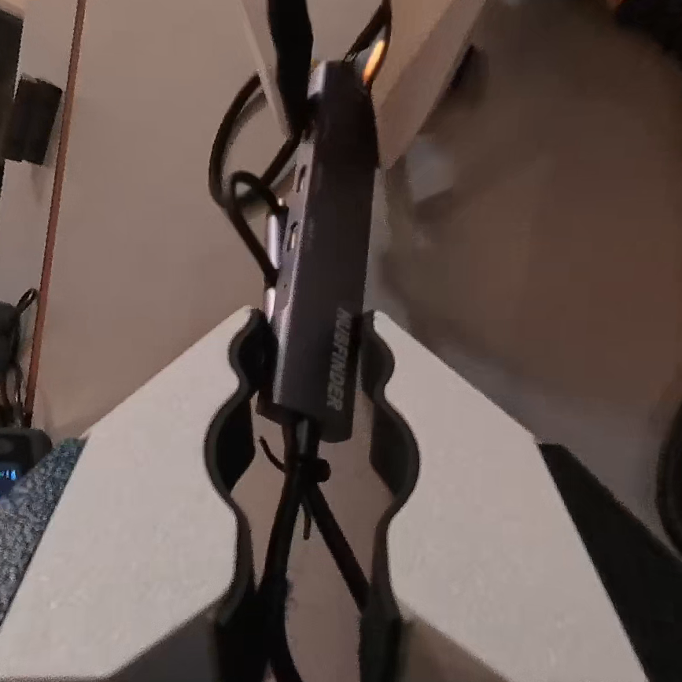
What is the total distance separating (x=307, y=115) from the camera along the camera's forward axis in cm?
17.0

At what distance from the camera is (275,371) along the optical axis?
12.9 centimetres

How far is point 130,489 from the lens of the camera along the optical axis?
0.083 m

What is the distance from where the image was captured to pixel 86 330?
349 millimetres

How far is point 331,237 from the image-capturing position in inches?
5.86

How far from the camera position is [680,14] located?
0.125 metres

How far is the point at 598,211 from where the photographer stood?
0.449 feet

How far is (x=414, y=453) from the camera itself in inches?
3.64

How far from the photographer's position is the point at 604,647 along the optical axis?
6.6 cm
